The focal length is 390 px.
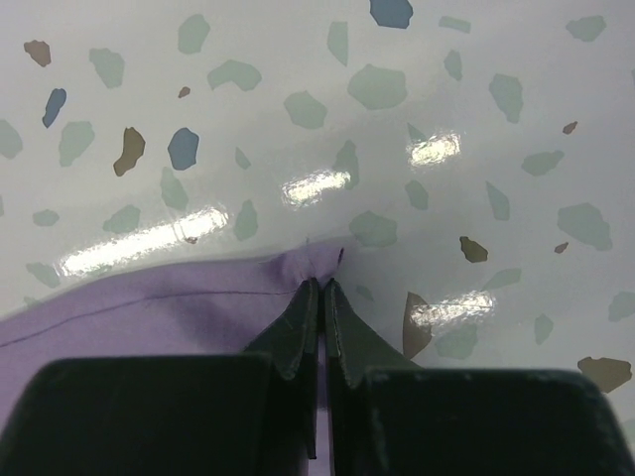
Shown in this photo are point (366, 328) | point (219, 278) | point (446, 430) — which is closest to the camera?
point (446, 430)

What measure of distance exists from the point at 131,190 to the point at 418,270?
0.379 feet

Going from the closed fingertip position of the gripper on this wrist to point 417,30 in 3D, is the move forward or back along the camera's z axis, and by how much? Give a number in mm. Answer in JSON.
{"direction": "back", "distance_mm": 19}

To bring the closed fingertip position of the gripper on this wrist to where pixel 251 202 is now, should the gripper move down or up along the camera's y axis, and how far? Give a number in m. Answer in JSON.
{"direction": "up", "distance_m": 0.034}

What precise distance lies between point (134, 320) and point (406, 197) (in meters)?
0.121

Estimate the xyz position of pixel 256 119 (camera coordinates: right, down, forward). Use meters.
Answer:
(-0.025, -0.045, 0.142)

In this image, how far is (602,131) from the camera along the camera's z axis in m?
0.131

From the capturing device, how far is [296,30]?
0.135m

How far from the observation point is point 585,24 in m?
0.125

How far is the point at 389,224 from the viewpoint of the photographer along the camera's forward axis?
5.70 inches

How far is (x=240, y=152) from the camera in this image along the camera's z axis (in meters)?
0.145

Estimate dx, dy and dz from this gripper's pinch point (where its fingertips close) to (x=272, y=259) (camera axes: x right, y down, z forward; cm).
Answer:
(-1.9, -1.2, 0.2)

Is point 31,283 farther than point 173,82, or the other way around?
point 31,283

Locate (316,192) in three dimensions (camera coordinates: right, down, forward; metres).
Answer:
(-0.004, -0.019, 0.145)

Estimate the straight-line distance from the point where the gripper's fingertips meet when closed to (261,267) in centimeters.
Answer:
2.5

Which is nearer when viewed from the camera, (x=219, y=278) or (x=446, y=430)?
(x=446, y=430)

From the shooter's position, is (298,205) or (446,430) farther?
(298,205)

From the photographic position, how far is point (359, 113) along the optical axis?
0.453 ft

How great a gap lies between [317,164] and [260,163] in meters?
0.021

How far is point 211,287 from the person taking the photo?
155mm

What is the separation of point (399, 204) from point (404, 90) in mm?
40

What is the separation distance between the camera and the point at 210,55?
5.47 inches

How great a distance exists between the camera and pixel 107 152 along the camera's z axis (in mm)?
150

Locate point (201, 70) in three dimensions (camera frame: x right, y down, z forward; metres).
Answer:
(-0.045, -0.063, 0.140)

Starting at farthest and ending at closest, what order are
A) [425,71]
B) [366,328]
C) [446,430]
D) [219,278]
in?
[219,278] > [425,71] > [366,328] > [446,430]

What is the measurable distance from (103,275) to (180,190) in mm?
50

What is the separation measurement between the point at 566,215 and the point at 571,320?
4.0 centimetres
